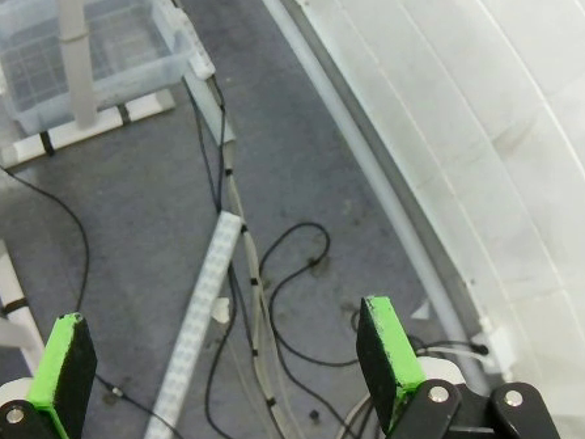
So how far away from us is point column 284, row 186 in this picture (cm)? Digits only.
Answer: 134
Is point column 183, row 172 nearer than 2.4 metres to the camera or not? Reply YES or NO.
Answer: YES
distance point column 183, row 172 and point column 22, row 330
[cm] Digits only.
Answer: 60
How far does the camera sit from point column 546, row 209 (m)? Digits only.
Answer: 0.98
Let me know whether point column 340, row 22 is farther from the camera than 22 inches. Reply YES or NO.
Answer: YES
